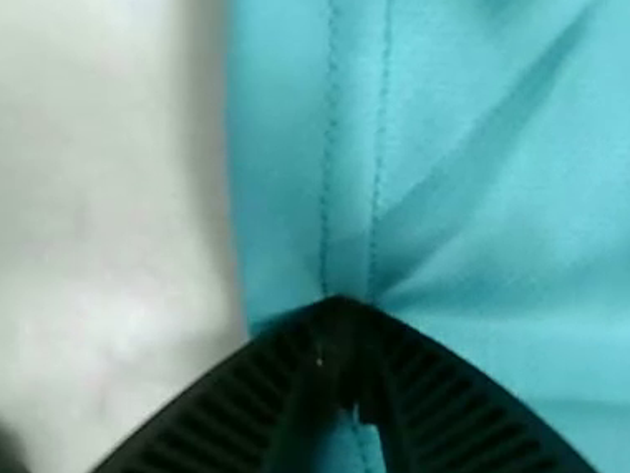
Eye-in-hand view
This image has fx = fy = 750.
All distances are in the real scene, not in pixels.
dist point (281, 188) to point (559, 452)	2.4 inches
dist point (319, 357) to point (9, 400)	2.6 inches
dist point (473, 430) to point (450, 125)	2.0 inches
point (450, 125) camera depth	4.8 inches
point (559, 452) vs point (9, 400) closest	point (559, 452)
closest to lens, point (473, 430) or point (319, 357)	point (473, 430)
